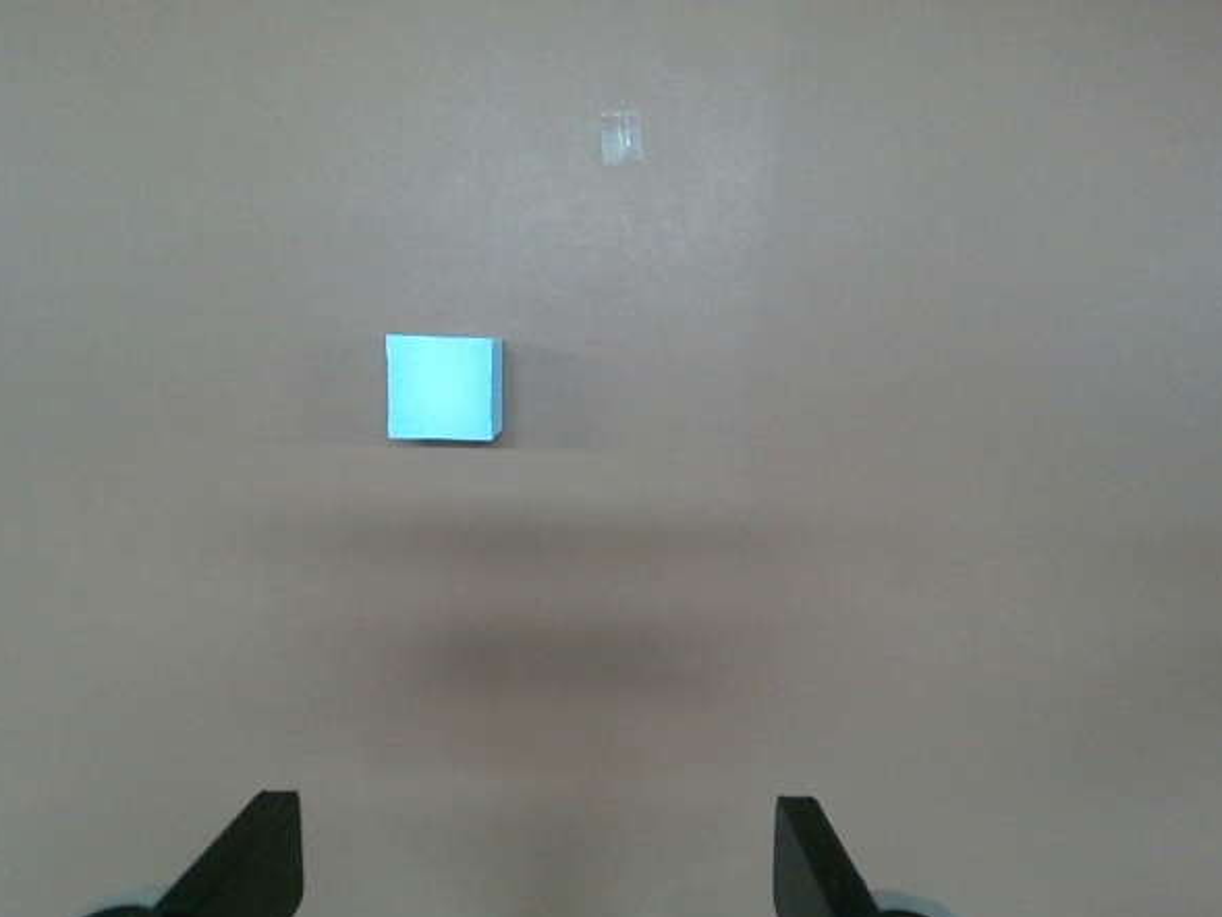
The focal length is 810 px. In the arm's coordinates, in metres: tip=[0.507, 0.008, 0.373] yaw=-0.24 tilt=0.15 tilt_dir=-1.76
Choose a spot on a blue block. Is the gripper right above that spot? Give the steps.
Blue block: pixel (445, 378)
Going straight down, the gripper lands at: (571, 467)
Gap right in the picture: about -0.074 m
Gap up in the picture: about 0.063 m
Picture right, in the arm's axes = (cos(yaw), sin(yaw)) = (cos(-0.24), sin(-0.24)) = (0.971, -0.238)
Picture up, in the arm's axes = (-sin(yaw), cos(yaw)) = (0.238, 0.971)
Move = gap right * picture right + gap up * picture up = -0.074 * (0.971, -0.238) + 0.063 * (0.238, 0.971) = (-0.057, 0.079) m
New position = tip + move = (0.507, 0.008) + (-0.057, 0.079) = (0.450, 0.087) m
Distance to move = sqrt((-0.057)^2 + 0.079^2) = 0.097 m
Lined up (within 0.02 m)? 0.097 >= 0.02, so no
